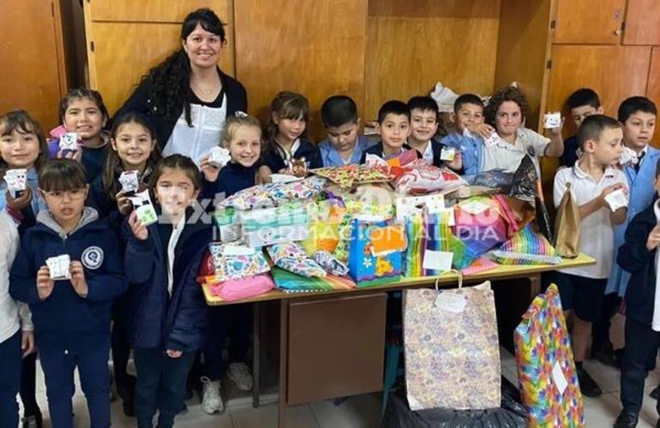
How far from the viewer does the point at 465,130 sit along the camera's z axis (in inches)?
131

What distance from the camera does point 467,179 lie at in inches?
110

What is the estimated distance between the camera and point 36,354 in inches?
102

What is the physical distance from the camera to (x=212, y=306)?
101 inches

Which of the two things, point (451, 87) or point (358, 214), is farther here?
point (451, 87)

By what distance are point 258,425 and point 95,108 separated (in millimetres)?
1515

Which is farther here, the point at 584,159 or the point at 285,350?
the point at 584,159

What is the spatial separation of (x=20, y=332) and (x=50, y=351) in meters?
0.14

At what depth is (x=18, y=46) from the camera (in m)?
3.12

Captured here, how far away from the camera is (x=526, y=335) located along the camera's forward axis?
8.21 ft

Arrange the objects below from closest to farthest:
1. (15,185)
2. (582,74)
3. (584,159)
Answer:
1. (15,185)
2. (584,159)
3. (582,74)

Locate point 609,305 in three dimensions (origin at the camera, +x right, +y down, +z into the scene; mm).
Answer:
(1430, 467, 3334)

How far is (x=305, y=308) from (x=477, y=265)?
2.27 feet

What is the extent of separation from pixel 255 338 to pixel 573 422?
1.35m

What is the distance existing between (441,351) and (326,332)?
46cm

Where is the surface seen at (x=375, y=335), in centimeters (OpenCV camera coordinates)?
(17, 46, 247)

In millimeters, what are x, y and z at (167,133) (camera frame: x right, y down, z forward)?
(-720, -359, 2891)

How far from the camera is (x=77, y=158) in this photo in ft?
8.58

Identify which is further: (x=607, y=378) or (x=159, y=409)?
(x=607, y=378)

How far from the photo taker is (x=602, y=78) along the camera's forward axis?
3609mm

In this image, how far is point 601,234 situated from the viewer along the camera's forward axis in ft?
9.81

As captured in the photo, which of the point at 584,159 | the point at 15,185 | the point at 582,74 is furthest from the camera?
the point at 582,74

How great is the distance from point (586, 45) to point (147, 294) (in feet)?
8.70
